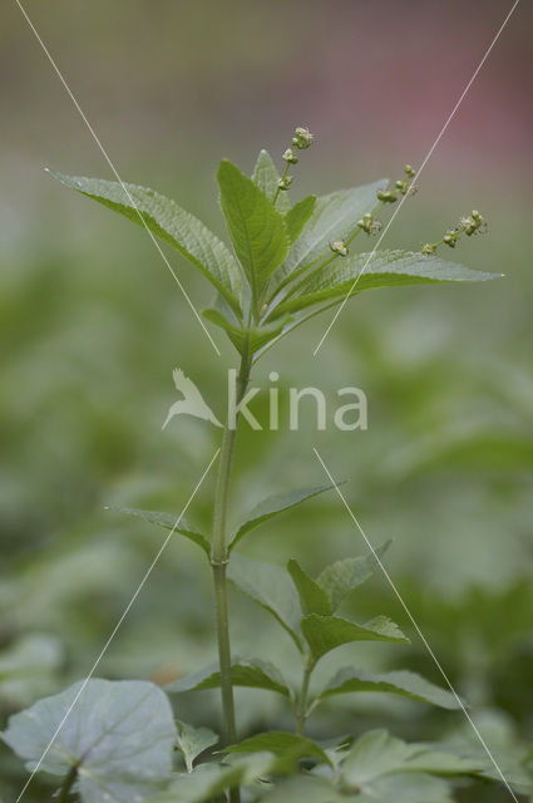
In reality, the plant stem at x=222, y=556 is 0.4cm wide.
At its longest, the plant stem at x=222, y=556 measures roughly 12.2cm.
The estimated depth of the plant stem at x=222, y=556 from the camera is 34.8cm.
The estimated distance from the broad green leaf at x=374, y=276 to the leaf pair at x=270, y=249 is 3.1cm.
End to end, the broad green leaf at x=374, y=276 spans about 5.8cm.
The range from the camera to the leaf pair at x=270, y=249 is 34.2cm.
